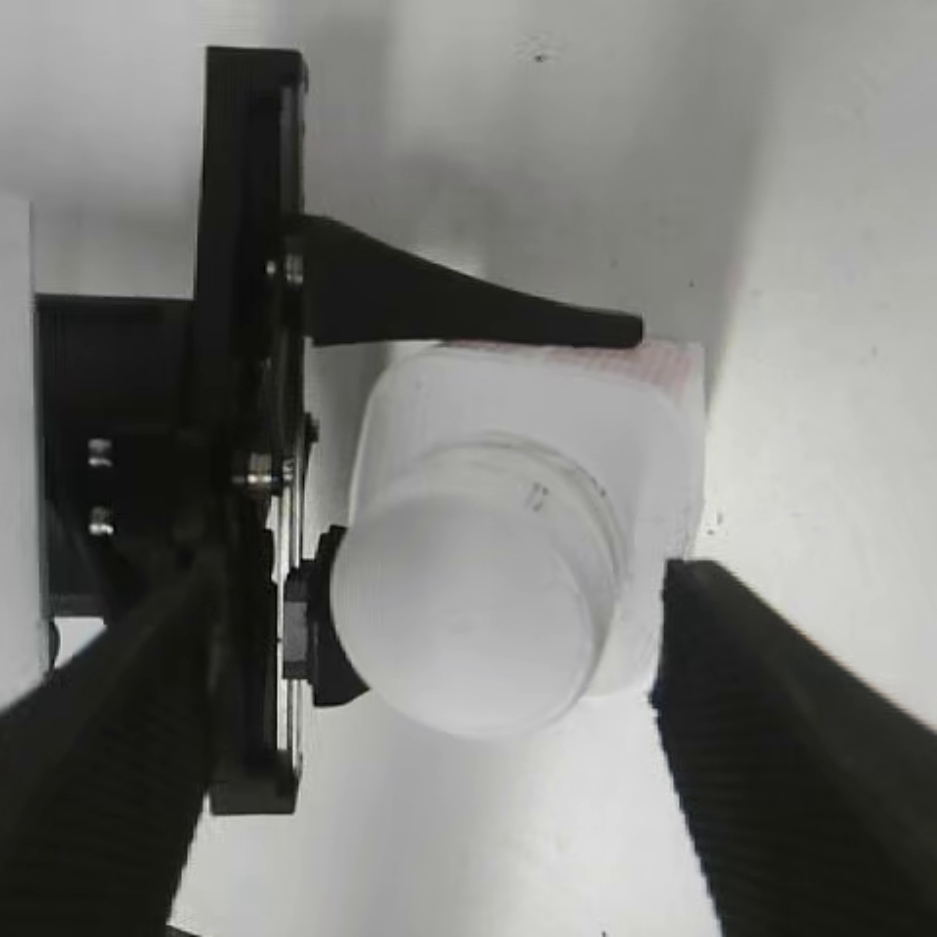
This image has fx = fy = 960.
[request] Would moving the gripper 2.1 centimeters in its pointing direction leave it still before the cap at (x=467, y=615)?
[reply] No.
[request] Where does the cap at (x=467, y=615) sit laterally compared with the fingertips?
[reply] Right 0.4 centimeters.
